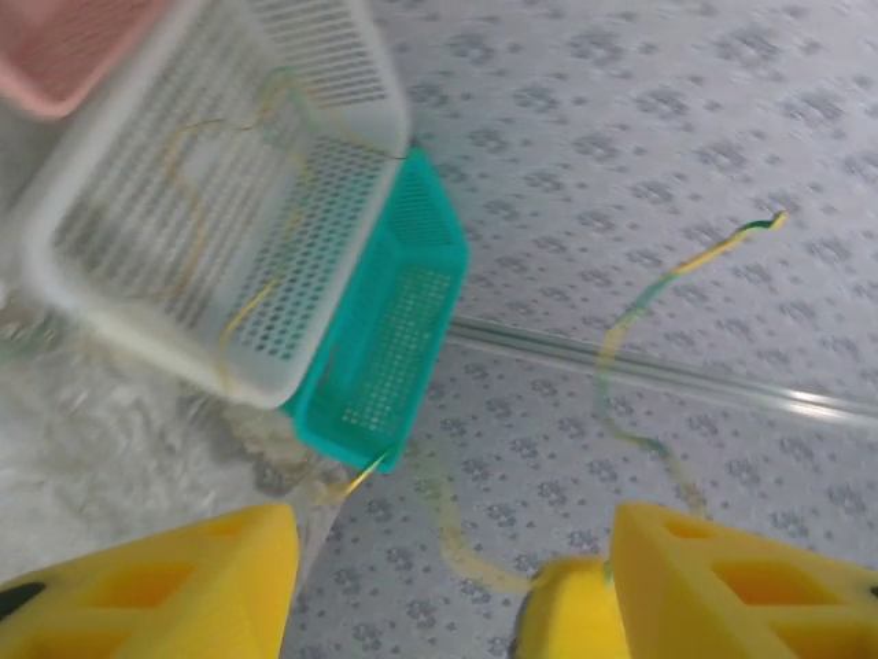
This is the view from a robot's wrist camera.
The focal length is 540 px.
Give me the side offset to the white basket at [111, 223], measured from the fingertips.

Something like 10.3 inches to the left.

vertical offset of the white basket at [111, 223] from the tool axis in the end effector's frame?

Go 1.2 inches down.

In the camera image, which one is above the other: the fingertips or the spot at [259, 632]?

In the camera image, the fingertips are above the spot at [259, 632].

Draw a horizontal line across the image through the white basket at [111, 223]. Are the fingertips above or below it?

In the image, the fingertips are below the white basket at [111, 223].

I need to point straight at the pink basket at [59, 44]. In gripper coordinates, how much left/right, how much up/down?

Shift 9.6 inches to the left and 3.5 inches up.

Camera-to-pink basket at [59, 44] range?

About 13.0 inches.

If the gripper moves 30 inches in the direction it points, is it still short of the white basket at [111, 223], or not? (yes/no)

no

